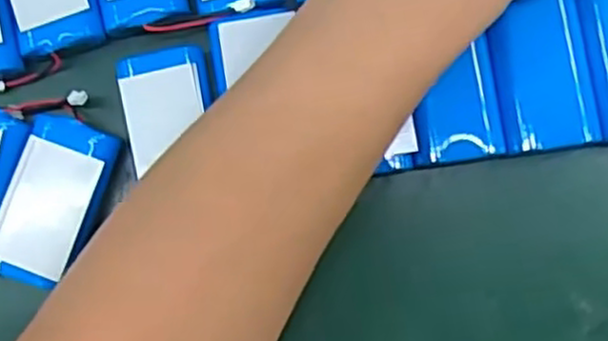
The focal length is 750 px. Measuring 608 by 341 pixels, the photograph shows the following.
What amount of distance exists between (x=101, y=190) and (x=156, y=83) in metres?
0.048

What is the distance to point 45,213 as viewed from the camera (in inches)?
11.41

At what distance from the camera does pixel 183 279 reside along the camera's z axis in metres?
0.242

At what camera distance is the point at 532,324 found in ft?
1.033

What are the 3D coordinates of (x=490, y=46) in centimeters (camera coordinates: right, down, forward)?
(7.4, -5.0, 30.6)

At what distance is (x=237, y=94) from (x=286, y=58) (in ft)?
0.068

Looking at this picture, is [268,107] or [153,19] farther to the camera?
[153,19]

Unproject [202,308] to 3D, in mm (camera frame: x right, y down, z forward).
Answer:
(-32, 44, 240)

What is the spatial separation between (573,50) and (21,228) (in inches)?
9.04

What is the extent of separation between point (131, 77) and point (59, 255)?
3.00 inches

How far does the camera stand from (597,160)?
1.025ft

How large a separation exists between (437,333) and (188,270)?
0.122m

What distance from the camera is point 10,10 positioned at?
298 mm

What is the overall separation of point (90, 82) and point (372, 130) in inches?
5.37

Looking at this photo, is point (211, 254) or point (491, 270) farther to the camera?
point (491, 270)

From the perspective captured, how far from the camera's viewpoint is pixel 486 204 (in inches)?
12.38

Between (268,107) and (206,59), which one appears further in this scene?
(206,59)

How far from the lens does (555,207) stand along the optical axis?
1.028 ft

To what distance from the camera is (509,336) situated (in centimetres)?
31.6

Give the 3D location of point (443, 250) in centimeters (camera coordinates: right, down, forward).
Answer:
(5.7, 3.3, 31.7)

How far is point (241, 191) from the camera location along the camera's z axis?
0.243 m
